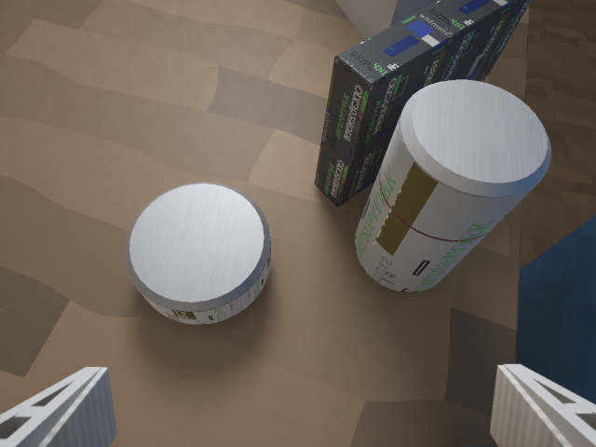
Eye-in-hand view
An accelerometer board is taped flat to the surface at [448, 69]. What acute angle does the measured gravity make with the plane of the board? Around 0°.
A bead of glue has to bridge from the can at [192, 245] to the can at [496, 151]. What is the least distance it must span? Around 5.7cm.
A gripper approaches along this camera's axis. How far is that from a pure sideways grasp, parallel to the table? Around 61°.
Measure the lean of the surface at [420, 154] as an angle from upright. Around 46°.
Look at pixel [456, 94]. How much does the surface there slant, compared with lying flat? Around 0°.
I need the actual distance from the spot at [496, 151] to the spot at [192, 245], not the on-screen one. Around 16.4cm.
